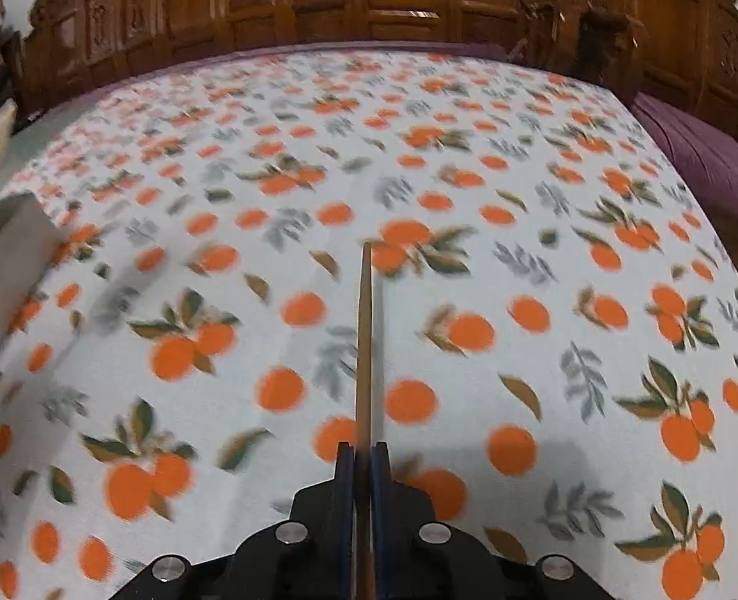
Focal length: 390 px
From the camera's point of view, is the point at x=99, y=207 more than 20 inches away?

no

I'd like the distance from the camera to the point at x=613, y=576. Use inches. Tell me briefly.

Its depth is about 3.9 inches.

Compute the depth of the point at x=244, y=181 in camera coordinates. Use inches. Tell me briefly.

The camera is 10.5 inches from the point at x=244, y=181.

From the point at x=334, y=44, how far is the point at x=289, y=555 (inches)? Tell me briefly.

Around 47.1 inches, point to point.

